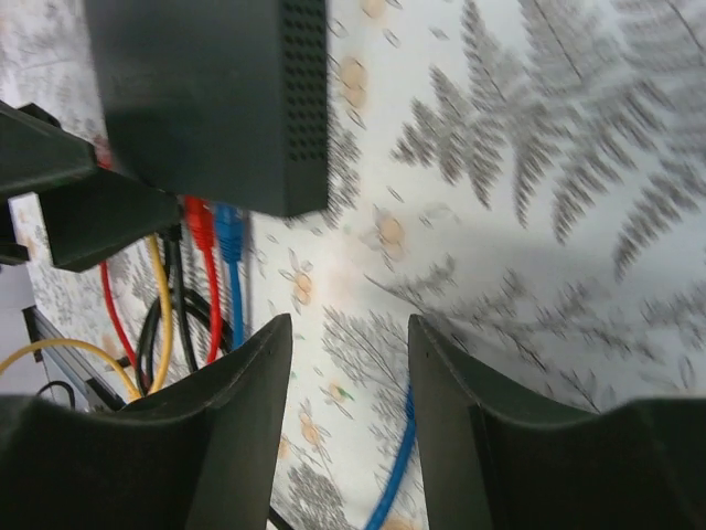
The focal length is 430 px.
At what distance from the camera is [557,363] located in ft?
0.458

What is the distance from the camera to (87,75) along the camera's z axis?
12.03 inches

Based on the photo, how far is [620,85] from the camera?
110 mm

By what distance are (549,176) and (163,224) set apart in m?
0.186

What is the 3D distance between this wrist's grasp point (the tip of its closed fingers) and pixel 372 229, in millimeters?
44

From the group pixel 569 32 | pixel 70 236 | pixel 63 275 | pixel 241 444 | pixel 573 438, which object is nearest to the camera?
pixel 573 438

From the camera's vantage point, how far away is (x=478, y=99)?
5.27 inches

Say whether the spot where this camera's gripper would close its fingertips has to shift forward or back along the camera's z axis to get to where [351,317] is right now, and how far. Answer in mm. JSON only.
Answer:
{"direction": "forward", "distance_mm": 46}

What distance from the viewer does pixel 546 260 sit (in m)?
0.133

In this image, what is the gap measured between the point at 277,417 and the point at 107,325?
370mm

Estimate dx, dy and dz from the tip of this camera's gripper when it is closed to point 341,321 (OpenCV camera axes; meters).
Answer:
(-0.004, 0.005, 0.051)

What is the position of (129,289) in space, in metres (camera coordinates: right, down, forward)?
(-0.185, 0.016, 0.357)

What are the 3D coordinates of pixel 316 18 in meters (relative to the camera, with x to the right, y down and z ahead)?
(-0.014, -0.092, 0.157)

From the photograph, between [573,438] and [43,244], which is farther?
[43,244]

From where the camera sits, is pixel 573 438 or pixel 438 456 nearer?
pixel 573 438

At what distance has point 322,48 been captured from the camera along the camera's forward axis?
161 millimetres

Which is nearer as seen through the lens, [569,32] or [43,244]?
[569,32]

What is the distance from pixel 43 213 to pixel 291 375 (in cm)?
16.0

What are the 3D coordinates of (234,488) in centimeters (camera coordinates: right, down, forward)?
(-2.2, 4.0, 7.9)

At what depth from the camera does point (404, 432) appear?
19.1 cm

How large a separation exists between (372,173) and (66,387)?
1.592ft

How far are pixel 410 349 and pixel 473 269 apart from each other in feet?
0.117

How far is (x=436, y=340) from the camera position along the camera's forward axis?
0.381ft

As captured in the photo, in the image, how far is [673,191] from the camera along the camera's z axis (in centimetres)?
10.9

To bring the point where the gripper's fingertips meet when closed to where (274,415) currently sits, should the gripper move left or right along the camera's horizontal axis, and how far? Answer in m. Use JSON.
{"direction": "left", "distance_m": 0.020}

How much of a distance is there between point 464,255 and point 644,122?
64 mm

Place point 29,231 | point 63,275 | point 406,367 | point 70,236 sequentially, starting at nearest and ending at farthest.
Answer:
point 406,367 < point 70,236 < point 63,275 < point 29,231
